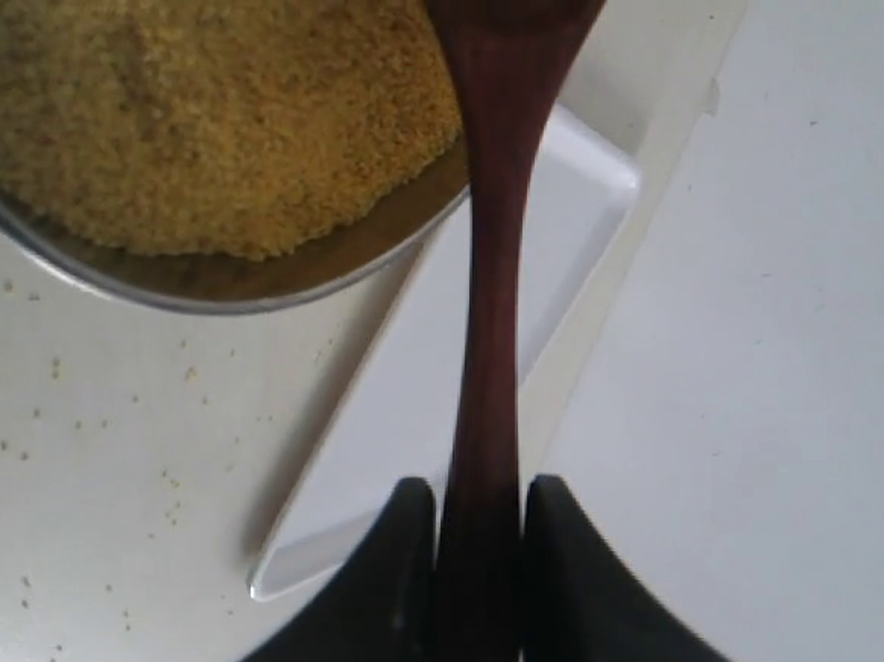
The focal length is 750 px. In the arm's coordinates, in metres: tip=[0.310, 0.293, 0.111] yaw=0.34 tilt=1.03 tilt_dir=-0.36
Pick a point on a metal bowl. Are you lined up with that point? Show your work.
Metal bowl: pixel (187, 284)
Where the gripper would land, going straight down: (38, 188)
Offset right in the image: about -0.003 m
Offset up in the image: about 0.018 m (measured in the arm's xy plane; from this camera angle, the point appears below the landing spot)
Image right, in the arm's axes = (cos(yaw), sin(yaw)) = (cos(0.34), sin(0.34)) = (0.943, 0.333)
Image up, in the arm's axes = (-sin(yaw), cos(yaw)) = (-0.333, 0.943)
Move = offset right * image right + offset up * image up = -0.003 * (0.943, 0.333) + 0.018 * (-0.333, 0.943) = (-0.009, 0.016) m
Target = tip + move = (0.310, 0.293) + (-0.009, 0.016) = (0.301, 0.309) m
Length of the move = sqrt((-0.009)^2 + 0.016^2) = 0.018 m
Lined up (within 0.02 m)? 0.018 < 0.02, so yes
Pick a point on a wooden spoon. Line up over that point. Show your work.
Wooden spoon: pixel (511, 49)
Where the gripper would land, going straight down: (38, 188)
Offset right in the image: about 0.040 m
Offset up in the image: about 0.055 m
Image right, in the arm's axes = (cos(yaw), sin(yaw)) = (cos(0.34), sin(0.34)) = (0.943, 0.333)
Image up, in the arm's axes = (-sin(yaw), cos(yaw)) = (-0.333, 0.943)
Move = offset right * image right + offset up * image up = 0.040 * (0.943, 0.333) + 0.055 * (-0.333, 0.943) = (0.019, 0.065) m
Target = tip + move = (0.310, 0.293) + (0.019, 0.065) = (0.329, 0.358) m
Length of the move = sqrt(0.019^2 + 0.065^2) = 0.068 m
Lined up before the move (within 0.02 m)? 0.068 >= 0.02, so no
